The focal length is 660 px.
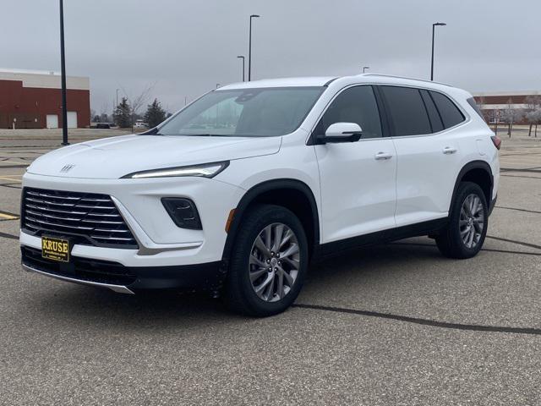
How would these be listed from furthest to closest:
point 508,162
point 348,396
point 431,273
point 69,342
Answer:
point 508,162, point 431,273, point 69,342, point 348,396

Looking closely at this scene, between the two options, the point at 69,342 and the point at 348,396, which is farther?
the point at 69,342

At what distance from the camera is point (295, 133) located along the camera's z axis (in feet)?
16.7

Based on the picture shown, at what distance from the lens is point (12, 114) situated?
7788 centimetres

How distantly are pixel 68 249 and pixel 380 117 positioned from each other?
3023 millimetres

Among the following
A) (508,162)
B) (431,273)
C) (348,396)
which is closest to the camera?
(348,396)

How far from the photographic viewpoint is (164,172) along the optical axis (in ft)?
14.0

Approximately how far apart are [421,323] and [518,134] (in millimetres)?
74631

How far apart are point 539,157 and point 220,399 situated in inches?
1063

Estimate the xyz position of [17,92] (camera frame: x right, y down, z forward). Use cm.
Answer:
(-3019, -1315, 7888)

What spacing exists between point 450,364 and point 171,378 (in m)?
1.66

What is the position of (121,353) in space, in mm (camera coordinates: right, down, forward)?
(-932, 943, 4133)

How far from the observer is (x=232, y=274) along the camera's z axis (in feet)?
14.9

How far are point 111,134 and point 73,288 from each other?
47.1 m

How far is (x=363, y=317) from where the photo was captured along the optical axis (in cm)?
489

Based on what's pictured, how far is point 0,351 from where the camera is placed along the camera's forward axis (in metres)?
4.17

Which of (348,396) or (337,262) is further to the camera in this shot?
(337,262)

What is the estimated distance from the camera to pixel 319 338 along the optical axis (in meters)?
4.41

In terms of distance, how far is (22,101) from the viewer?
79.5m

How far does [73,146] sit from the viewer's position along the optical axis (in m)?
5.20

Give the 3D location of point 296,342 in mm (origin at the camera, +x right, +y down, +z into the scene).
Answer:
(169, 916, 4332)

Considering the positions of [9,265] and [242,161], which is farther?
[9,265]

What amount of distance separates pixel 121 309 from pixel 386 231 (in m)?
2.36
